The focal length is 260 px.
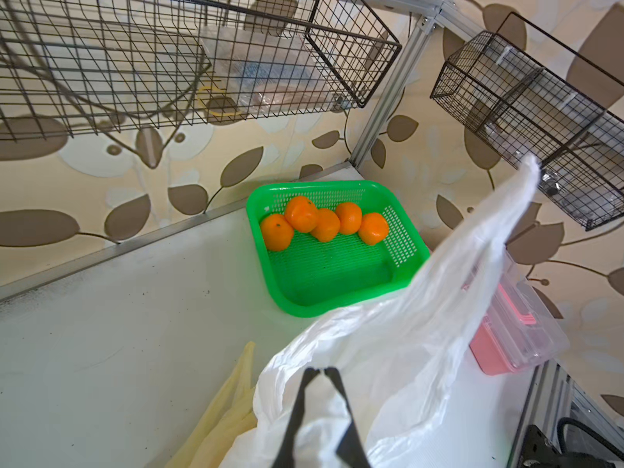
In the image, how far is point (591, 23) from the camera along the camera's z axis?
42.3cm

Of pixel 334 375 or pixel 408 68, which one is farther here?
pixel 408 68

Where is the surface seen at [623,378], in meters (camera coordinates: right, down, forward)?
(0.704, 0.304, 0.557)

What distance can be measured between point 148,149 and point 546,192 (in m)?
0.658

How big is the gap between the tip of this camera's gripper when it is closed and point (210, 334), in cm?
40.3

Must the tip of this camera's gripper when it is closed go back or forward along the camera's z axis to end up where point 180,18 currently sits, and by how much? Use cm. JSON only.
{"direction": "forward", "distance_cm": 21.0}

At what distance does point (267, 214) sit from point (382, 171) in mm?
456

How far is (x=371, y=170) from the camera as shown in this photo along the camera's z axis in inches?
34.39

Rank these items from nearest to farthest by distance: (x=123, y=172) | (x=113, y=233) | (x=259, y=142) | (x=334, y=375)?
(x=334, y=375) → (x=123, y=172) → (x=113, y=233) → (x=259, y=142)

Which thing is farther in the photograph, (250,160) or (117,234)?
(250,160)

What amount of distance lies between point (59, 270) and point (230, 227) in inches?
10.74

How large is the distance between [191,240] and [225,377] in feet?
0.813

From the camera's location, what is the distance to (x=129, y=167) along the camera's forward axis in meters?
0.404

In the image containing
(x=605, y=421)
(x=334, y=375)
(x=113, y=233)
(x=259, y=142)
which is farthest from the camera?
(x=605, y=421)

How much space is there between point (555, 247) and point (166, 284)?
32.22 inches

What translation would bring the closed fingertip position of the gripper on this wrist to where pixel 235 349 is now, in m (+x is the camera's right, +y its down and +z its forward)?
(-0.130, 0.130, 0.347)

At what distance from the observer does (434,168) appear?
2.348ft

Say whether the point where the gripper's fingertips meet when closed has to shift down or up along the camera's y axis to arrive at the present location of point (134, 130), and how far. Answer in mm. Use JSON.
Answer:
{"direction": "up", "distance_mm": 184}

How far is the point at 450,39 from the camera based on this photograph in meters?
0.586

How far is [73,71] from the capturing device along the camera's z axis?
28.8 centimetres

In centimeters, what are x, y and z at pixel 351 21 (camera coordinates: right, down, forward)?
(6.8, -34.1, 44.2)

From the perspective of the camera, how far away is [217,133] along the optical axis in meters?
0.463

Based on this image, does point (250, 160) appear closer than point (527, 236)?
Yes

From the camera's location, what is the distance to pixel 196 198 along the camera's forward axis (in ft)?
1.766

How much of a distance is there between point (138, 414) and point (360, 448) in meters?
0.430

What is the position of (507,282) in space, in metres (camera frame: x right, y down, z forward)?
(0.436, 0.102, 0.563)

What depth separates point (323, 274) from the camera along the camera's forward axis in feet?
1.881
